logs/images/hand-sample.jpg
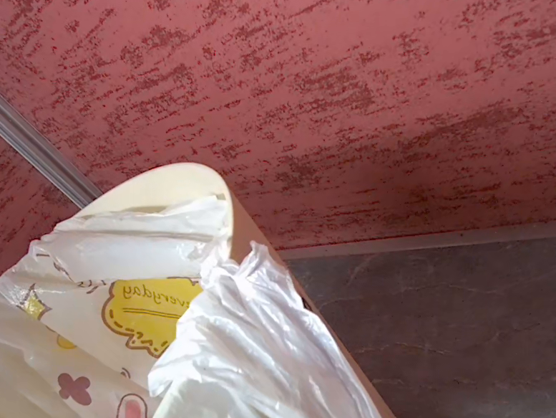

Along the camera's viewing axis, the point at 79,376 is 330 millimeters out.
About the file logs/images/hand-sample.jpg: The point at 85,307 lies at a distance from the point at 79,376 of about 47 millimeters.
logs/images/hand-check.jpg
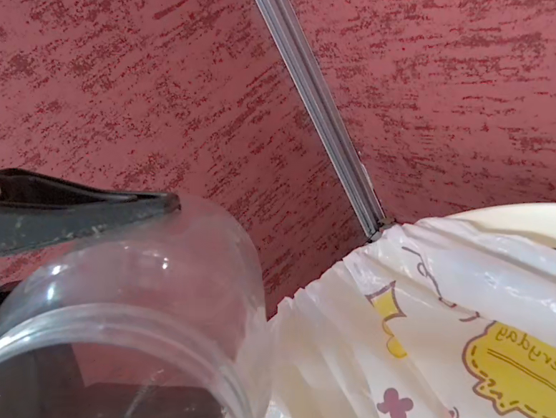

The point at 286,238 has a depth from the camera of 818 millimeters.
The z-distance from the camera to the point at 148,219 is 158 millimeters.
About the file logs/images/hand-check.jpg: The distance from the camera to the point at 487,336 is 244 millimeters.
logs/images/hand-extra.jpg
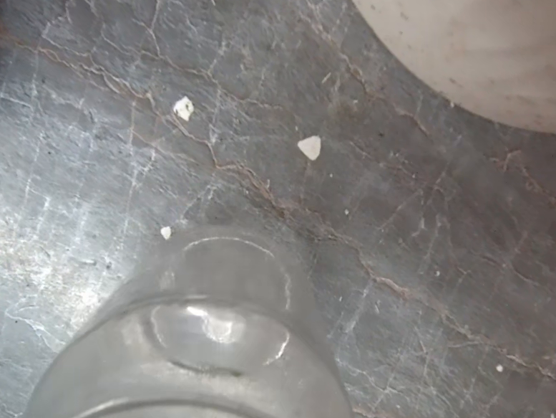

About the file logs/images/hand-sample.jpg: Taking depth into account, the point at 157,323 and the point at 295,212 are 367 millimeters apart.
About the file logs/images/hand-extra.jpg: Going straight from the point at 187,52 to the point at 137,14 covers 20 millimeters.
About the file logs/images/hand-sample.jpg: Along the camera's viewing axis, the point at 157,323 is 326 millimeters out.
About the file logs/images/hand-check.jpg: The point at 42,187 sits 181 millimeters from the camera.
